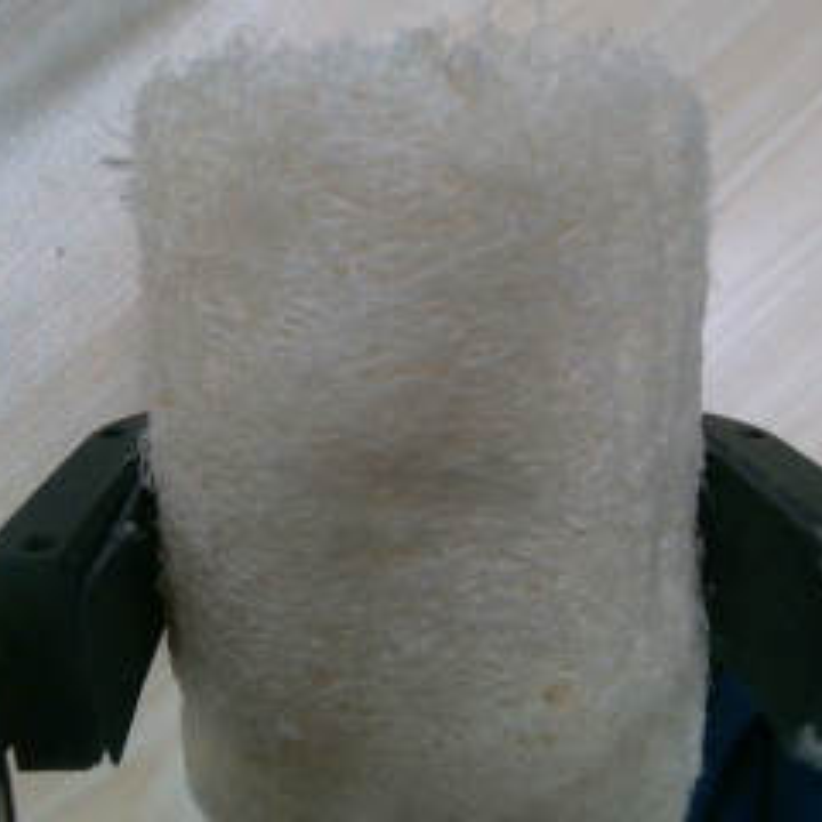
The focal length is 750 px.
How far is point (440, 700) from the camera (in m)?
0.072
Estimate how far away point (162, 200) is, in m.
0.068
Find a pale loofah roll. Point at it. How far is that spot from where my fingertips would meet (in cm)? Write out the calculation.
Where the fingertips would meet: pixel (416, 460), depth: about 11.4 cm
Pale loofah roll: pixel (419, 196), depth: about 6.2 cm
Forward = object depth - fingertip depth = 6.2 - 11.4 = -5.2 cm
Right of the fingertips: about -0.4 cm
Down from the fingertips: about -2.5 cm
Total distance = sqrt(forward^2 + right^2 + down^2) = sqrt((-5.2)^2 + (-0.4)^2 + (-2.5)^2) = 5.8 cm
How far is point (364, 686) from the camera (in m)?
0.073
